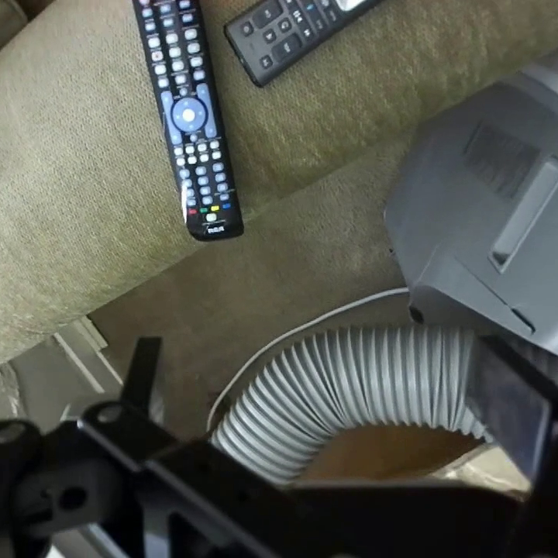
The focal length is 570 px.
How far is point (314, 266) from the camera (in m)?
1.236
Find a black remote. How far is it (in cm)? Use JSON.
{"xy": [198, 171], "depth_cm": 45.3}
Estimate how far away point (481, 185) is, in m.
0.682
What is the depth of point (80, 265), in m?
0.549
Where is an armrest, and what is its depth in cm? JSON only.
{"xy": [47, 204], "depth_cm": 51.6}
